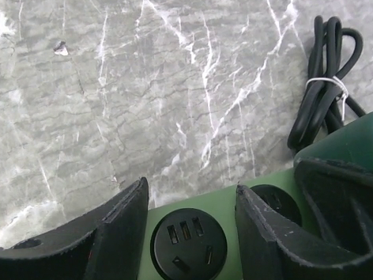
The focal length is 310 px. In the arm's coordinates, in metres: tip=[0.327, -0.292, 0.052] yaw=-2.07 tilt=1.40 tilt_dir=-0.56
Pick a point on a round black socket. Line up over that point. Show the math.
Round black socket: at (189, 247)
Where the gripper would land: (184, 197)
Offset right in the picture ~ 0.001 m
Offset up in the picture ~ -0.027 m
Picture right, in the arm's axes = (cos(yaw), sin(yaw)) = (cos(-2.07), sin(-2.07)) = (-0.479, -0.878)
Picture up, in the arm's axes = (-sin(yaw), cos(yaw)) = (0.878, -0.479)
Move = offset right * picture right + offset up * picture up = 0.001 * (-0.479, -0.878) + (-0.027) * (0.878, -0.479) = (-0.024, 0.012) m
Goal = tip + move = (0.327, -0.292) + (-0.024, 0.012) = (0.303, -0.280) m
Length of the move = sqrt((-0.024)**2 + 0.012**2) = 0.027 m
Lined up already (within 0.02 m)? 0.027 >= 0.02, so no
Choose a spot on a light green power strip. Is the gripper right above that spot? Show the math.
Light green power strip: at (224, 214)
Where the gripper would land: (184, 197)
Offset right in the picture ~ 0.020 m
Offset up in the picture ~ -0.007 m
Picture right, in the arm's axes = (cos(yaw), sin(yaw)) = (cos(-2.07), sin(-2.07)) = (-0.479, -0.878)
Picture up, in the arm's axes = (-sin(yaw), cos(yaw)) = (0.878, -0.479)
Move = offset right * picture right + offset up * picture up = 0.020 * (-0.479, -0.878) + (-0.007) * (0.878, -0.479) = (-0.016, -0.014) m
Goal = tip + move = (0.327, -0.292) + (-0.016, -0.014) = (0.311, -0.306) m
Length of the move = sqrt((-0.016)**2 + (-0.014)**2) = 0.021 m
Lined up (within 0.02 m)? 0.021 >= 0.02, so no
